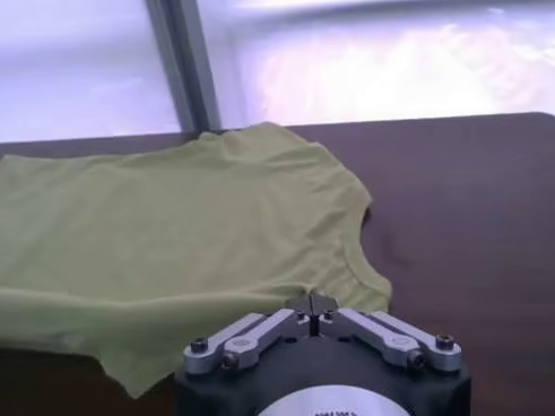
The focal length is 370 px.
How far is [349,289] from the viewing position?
34.8 centimetres

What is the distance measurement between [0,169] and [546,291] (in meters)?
0.801

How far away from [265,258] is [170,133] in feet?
1.359

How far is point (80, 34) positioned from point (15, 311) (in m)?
0.664

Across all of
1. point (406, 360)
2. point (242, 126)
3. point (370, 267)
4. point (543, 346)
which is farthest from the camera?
point (242, 126)

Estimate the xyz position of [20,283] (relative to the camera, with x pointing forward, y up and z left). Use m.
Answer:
(0.410, -0.081, 0.278)

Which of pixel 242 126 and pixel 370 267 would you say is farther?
pixel 242 126

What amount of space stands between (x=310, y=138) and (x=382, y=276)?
1.055 ft

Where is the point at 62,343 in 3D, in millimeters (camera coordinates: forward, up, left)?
(315, -113, 180)

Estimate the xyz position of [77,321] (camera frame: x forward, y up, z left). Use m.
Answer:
(0.308, -0.093, 0.164)

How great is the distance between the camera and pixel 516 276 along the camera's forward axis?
13.21 inches

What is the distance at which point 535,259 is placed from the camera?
34.8cm

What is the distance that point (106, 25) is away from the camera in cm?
76.7

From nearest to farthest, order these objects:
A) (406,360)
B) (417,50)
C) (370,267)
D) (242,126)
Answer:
(406,360)
(370,267)
(417,50)
(242,126)

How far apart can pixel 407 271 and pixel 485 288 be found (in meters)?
0.070

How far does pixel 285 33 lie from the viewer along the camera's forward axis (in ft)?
2.423

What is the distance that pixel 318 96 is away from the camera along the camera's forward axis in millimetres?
797

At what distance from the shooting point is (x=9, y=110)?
87.3 centimetres

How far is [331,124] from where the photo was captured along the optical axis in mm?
650

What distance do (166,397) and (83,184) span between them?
15.73 inches

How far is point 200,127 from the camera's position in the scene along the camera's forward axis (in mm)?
869

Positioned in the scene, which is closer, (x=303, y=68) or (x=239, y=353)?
(x=239, y=353)

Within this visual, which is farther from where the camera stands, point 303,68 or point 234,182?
point 303,68
